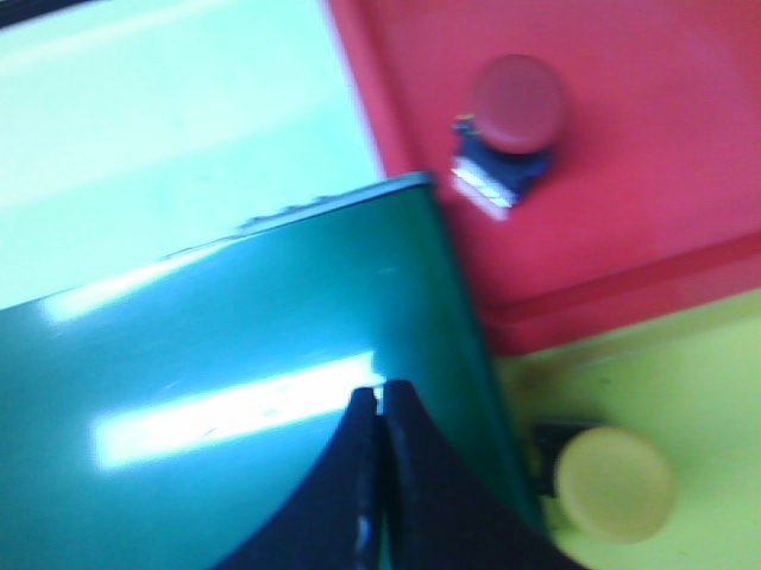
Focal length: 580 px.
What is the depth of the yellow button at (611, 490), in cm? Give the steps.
Real size ≈ 3.6 cm
Edges: (590, 533), (639, 436)
Size in pixels = √((639 − 590)² + (533 − 436)²) = 109 px
Depth = focal length × real size ÷ size in pixels = 580 × 3.6 ÷ 109 = 19.2 cm
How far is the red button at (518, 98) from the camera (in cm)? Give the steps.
Real size ≈ 3.7 cm
Edges: (511, 56), (527, 152)
Size in pixels = √((527 − 511)² + (152 − 56)²) = 97 px
Depth = focal length × real size ÷ size in pixels = 580 × 3.7 ÷ 97 = 22.1 cm
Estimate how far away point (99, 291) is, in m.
0.23
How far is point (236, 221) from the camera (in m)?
0.30
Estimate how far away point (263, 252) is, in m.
0.23
